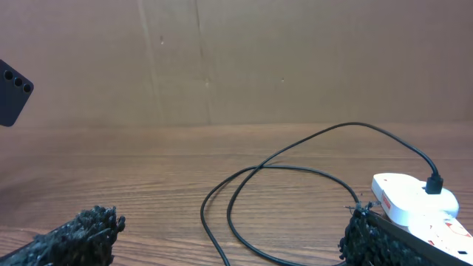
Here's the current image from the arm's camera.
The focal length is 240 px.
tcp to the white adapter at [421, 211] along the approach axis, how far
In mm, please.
133 mm
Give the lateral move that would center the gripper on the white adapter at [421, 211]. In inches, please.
Right: 8.2 in
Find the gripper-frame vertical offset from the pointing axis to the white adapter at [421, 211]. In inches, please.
Down: 4.7 in
